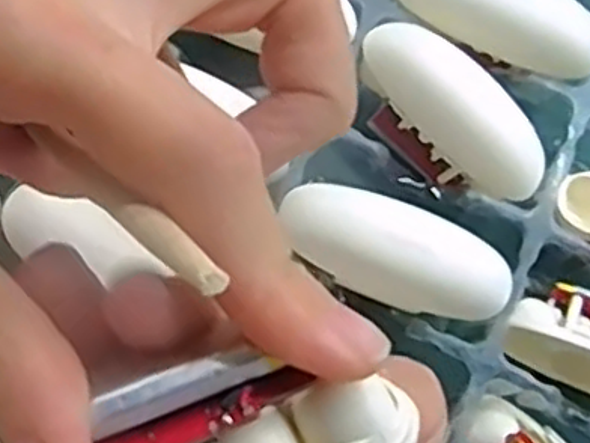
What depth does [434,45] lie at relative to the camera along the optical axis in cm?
27.3

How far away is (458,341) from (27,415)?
16.4 cm

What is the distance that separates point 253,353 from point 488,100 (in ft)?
0.559

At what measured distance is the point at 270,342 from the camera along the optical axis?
0.123 meters

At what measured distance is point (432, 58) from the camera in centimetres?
27.4

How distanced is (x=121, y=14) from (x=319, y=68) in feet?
0.109

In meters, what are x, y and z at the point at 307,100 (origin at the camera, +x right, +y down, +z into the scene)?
(0.002, -0.020, 0.142)

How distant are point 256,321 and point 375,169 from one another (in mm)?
157

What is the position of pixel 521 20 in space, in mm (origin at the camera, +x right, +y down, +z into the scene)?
(69, -63, 275)

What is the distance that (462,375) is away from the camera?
0.261m

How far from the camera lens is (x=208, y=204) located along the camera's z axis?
11.7 cm

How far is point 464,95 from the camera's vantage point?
10.87 inches

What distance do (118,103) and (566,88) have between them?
204 millimetres

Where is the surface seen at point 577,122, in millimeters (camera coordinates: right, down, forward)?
(85, -31, 280)

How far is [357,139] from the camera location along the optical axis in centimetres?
27.0

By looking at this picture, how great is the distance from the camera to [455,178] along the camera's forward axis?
0.281 m

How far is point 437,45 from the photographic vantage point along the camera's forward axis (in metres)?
0.273
